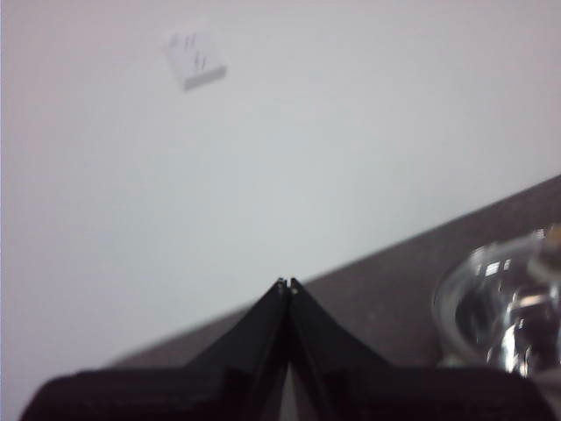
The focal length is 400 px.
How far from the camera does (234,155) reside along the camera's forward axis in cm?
78.2

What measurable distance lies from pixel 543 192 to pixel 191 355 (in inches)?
31.82

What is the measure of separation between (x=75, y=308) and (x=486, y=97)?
943 mm

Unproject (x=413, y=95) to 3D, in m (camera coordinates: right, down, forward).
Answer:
(0.260, -0.239, 0.823)

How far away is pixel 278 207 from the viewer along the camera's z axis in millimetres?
825

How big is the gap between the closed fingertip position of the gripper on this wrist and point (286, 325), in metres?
0.010

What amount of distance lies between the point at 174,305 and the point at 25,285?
0.896ft

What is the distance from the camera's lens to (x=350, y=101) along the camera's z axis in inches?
31.59

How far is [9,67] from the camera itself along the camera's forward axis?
675 mm

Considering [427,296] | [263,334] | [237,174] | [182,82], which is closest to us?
[263,334]

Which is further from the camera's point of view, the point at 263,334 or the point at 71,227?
the point at 71,227

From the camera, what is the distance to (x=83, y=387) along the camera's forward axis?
0.178 feet

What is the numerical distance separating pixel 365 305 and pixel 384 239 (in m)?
0.235

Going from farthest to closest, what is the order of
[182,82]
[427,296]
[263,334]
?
[182,82]
[427,296]
[263,334]

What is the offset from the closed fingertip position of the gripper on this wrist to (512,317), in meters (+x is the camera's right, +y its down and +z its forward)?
(0.238, 0.084, 0.301)

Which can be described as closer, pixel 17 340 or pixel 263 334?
pixel 263 334

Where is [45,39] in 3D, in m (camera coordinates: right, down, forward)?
(-0.411, -0.293, 0.678)

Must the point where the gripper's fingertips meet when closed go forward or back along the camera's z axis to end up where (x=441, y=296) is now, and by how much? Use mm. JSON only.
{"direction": "forward", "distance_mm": 281}

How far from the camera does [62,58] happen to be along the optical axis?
689 mm

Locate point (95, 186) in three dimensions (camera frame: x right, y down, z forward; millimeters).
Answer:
(-355, -46, 739)

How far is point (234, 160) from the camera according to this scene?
0.785 meters

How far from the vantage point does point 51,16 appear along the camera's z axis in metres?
0.673

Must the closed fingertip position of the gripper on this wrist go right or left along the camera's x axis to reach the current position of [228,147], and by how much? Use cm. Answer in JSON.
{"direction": "left", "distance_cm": 11.6}

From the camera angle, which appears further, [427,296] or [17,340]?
[17,340]

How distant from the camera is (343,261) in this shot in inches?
34.73

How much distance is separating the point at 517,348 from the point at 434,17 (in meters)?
0.651

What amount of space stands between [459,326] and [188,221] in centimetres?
55.7
